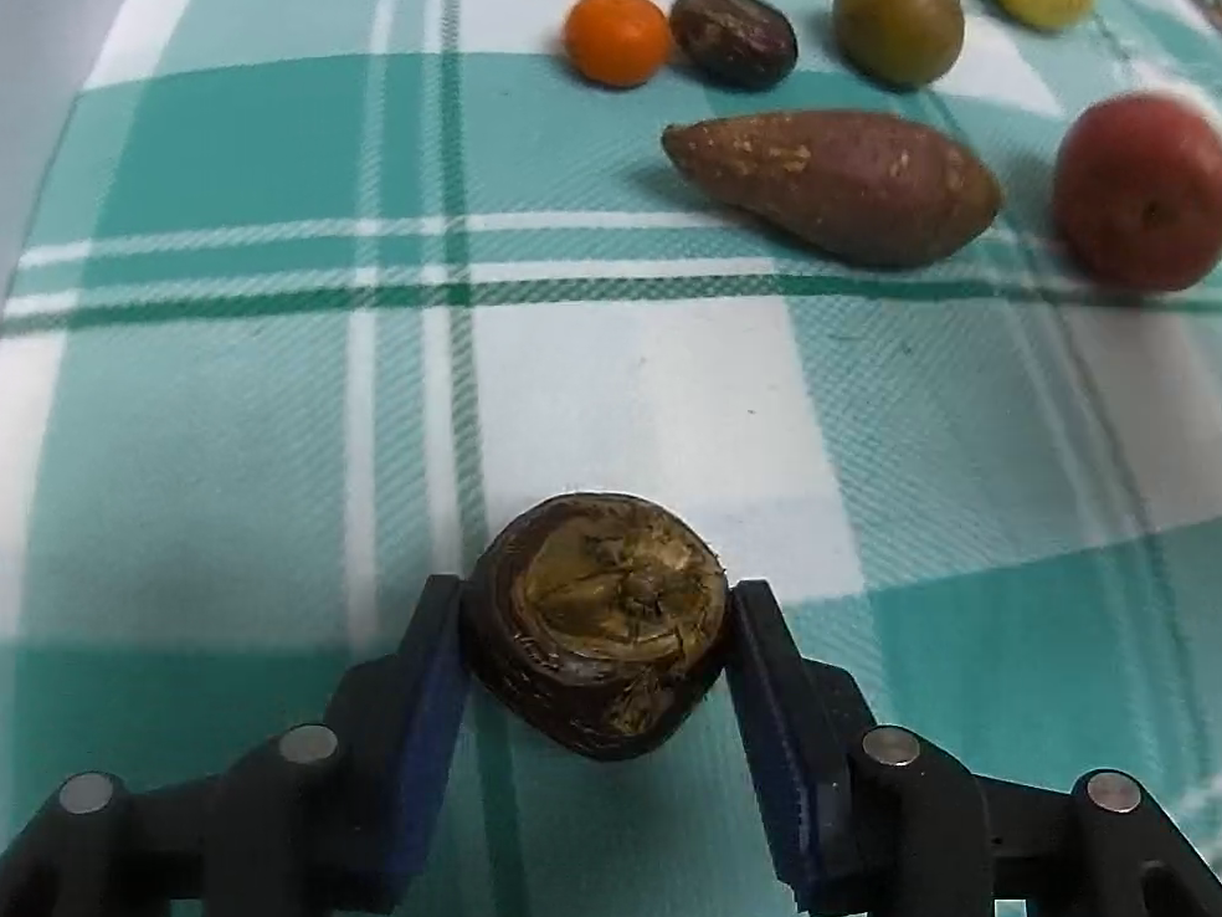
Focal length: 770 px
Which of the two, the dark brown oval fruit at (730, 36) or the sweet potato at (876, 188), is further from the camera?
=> dark brown oval fruit
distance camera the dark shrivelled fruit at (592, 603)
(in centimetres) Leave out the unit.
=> 10.7
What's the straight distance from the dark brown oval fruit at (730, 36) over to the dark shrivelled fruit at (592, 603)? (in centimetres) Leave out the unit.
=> 18.1
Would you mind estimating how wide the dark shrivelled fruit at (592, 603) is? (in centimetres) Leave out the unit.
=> 4.0
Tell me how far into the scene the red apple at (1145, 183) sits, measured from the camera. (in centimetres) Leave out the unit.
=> 18.0
